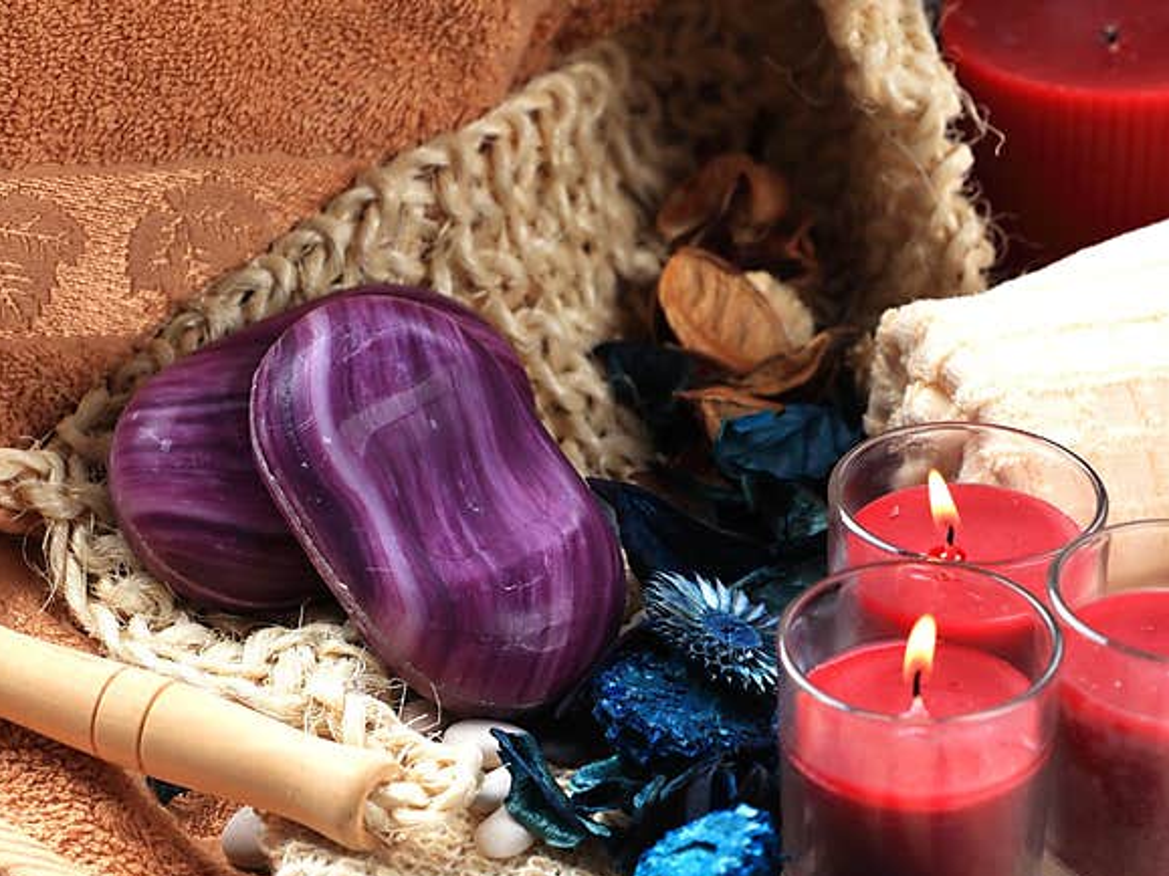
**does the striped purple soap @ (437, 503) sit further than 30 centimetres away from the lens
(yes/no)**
yes

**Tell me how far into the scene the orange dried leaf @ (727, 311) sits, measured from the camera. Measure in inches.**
Close to 25 inches.

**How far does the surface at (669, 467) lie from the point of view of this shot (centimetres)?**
Maybe 64 centimetres.

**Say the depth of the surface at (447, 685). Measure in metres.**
0.56 metres from the camera.

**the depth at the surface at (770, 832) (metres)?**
Its depth is about 0.52 metres.

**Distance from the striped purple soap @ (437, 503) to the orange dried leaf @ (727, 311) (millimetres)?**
Somewhere around 97 millimetres.

